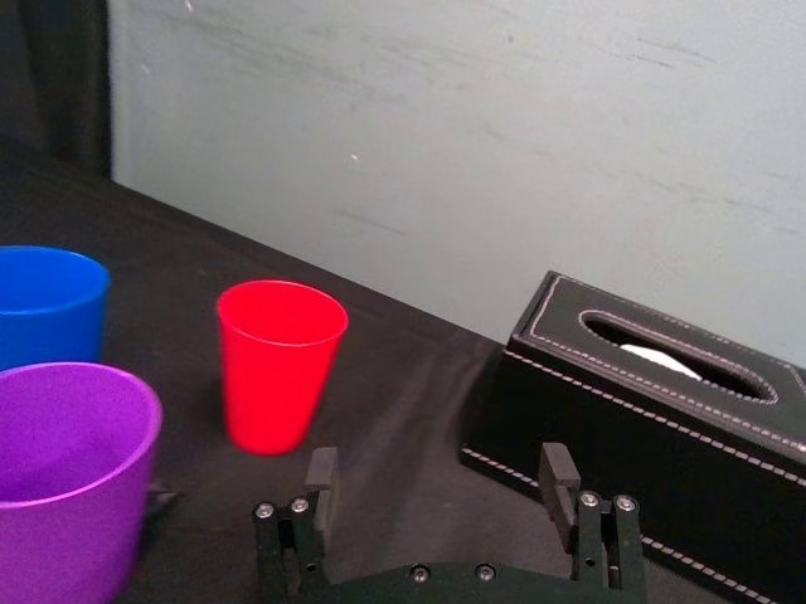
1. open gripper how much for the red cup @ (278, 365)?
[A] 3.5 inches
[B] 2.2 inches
[B]
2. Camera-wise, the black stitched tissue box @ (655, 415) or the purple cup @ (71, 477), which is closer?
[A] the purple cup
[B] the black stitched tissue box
[A]
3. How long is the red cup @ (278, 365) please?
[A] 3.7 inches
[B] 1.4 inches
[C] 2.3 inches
[A]
